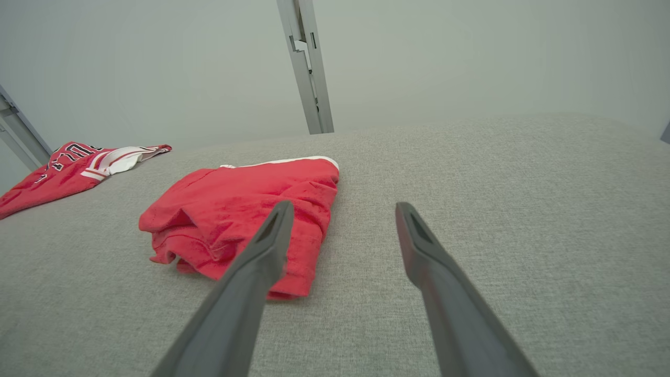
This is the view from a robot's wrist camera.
**The point at (200, 219) from the point at (551, 132), distance in centimeters?**
43 cm

**Is the distance from the camera to the point at (358, 21) greater than the distance to the point at (346, 326)?**
Yes

**Next: the point at (551, 132) or the point at (105, 335), which is closer to the camera?**
The point at (105, 335)

